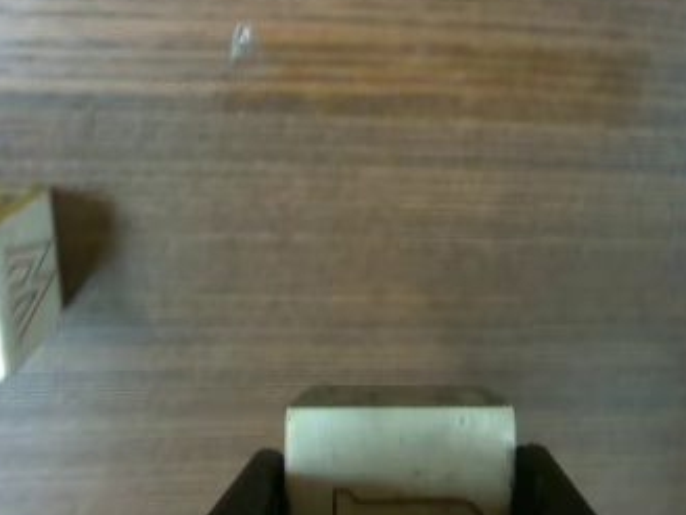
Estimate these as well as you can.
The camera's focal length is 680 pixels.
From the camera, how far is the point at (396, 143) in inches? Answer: About 6 inches.
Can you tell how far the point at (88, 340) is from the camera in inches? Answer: About 6 inches.
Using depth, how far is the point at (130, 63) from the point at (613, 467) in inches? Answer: About 6 inches.
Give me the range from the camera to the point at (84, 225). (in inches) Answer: About 6 inches.
